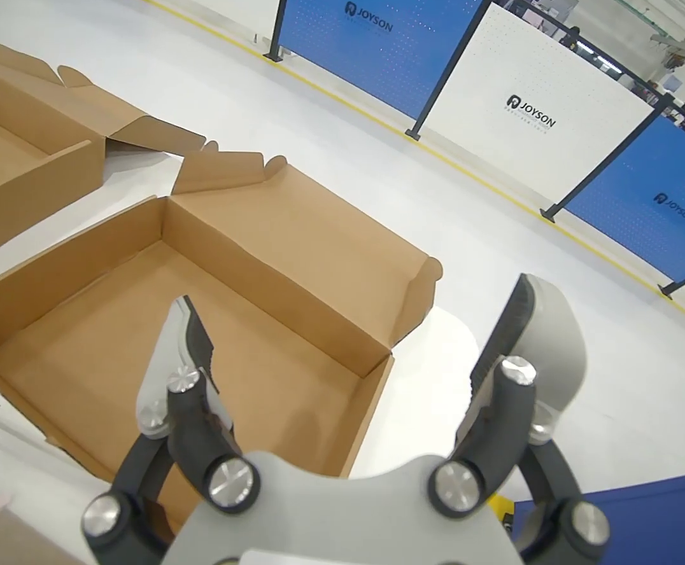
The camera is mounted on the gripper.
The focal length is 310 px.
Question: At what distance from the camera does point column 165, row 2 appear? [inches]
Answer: 105.5in

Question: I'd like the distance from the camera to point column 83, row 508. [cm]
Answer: 21.5cm

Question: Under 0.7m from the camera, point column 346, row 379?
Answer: yes

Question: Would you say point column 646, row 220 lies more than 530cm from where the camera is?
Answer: no

